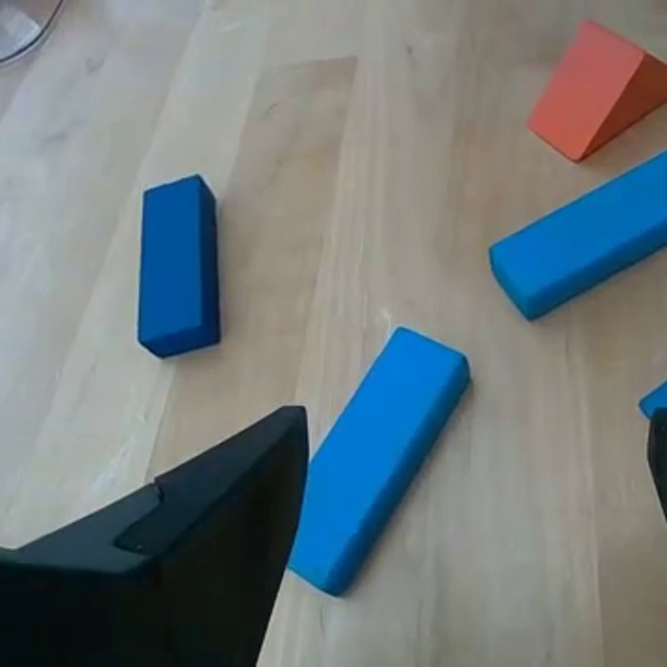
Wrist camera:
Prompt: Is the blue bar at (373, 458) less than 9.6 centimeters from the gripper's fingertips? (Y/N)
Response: Y.

